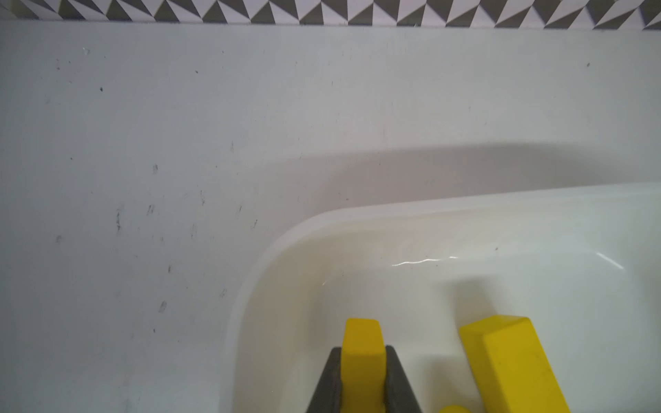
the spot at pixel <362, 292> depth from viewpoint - 152 mm
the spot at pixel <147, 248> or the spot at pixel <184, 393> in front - The spot at pixel <184, 393>
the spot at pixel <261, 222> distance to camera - 165 mm
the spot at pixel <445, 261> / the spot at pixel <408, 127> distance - 106 mm
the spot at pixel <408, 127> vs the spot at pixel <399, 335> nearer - The spot at pixel <399, 335>
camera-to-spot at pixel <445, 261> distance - 157 mm
